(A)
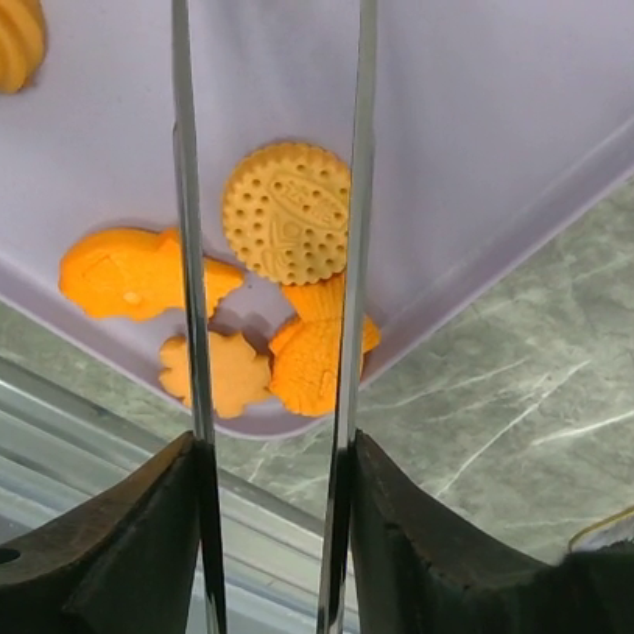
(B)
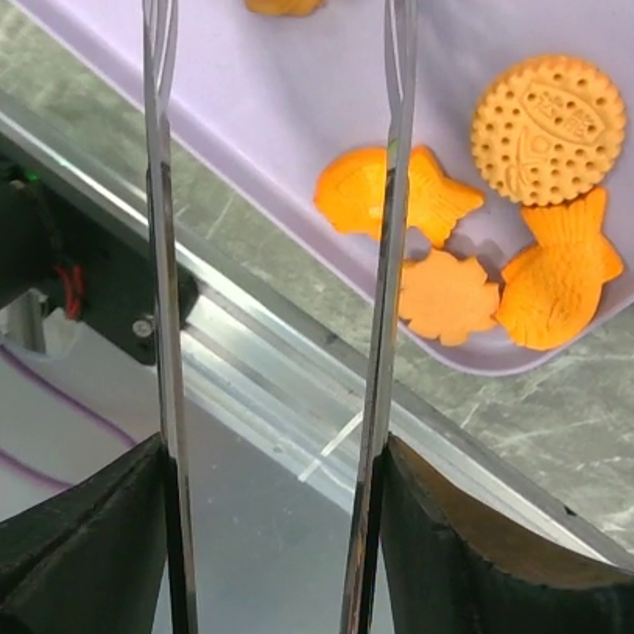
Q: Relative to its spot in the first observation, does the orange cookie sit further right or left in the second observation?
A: right
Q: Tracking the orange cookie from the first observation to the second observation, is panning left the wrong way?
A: yes
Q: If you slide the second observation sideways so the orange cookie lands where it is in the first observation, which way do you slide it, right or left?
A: left
